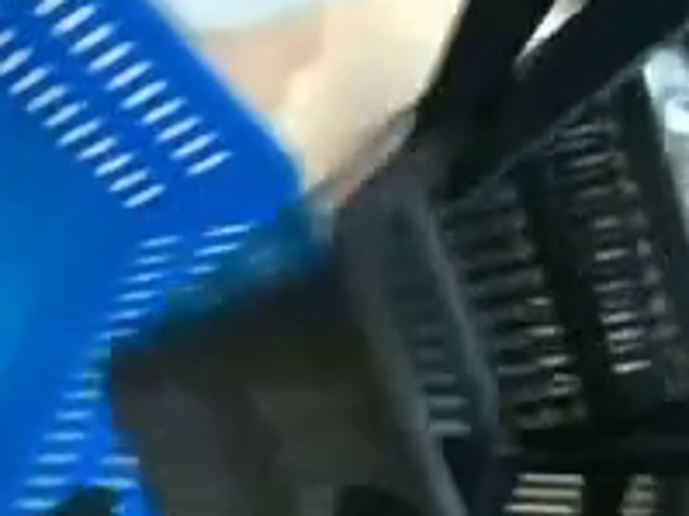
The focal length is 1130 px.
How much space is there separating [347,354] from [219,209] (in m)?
0.205

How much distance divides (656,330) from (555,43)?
0.311 ft

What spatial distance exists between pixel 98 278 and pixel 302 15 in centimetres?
15.9

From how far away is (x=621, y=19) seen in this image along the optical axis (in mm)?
156

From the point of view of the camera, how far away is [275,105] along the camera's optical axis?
0.412m

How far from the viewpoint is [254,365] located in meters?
0.128

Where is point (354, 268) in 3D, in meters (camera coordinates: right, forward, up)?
(0.001, 0.123, -0.001)

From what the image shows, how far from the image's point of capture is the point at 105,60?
296mm

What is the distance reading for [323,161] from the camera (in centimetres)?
42.8

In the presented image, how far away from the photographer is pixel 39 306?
0.304 metres

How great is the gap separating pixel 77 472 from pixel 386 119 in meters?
0.235

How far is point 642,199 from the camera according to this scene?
23.2 cm

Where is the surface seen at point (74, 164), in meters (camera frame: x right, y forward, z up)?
(-0.079, 0.322, 0.028)

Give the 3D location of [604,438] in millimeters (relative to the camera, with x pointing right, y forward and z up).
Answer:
(52, 243, -37)

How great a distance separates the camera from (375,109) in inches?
18.19

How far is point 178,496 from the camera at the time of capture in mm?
137
